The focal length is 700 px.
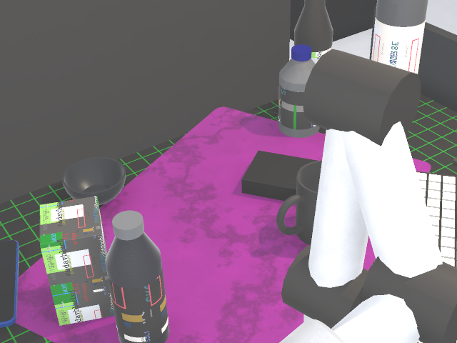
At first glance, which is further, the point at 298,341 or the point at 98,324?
the point at 98,324

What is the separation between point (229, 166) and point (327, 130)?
53.0 centimetres

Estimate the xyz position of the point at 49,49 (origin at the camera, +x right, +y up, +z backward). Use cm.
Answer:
(-30.0, 20.4, -117.0)

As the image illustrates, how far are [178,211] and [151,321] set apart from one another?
0.24 m

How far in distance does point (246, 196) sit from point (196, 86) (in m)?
0.48

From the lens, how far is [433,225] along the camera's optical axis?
88.2 centimetres

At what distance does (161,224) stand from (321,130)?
326mm

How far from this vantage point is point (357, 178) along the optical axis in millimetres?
484

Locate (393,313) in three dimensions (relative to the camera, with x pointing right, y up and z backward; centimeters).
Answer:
(11.0, -9.4, -46.4)

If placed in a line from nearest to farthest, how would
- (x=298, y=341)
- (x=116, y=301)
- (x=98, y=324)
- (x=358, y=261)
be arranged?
(x=298, y=341)
(x=358, y=261)
(x=116, y=301)
(x=98, y=324)

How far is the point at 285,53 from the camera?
1485mm

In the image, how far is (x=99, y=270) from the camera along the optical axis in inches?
29.55

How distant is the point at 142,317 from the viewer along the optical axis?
718 millimetres

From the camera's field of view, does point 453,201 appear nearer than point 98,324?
No

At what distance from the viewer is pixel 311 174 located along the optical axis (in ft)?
2.93

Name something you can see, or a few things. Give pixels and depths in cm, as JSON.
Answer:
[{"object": "box", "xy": [76, 259], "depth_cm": 73.5}]

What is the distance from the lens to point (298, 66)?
1.03 meters

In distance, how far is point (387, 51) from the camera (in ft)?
3.56
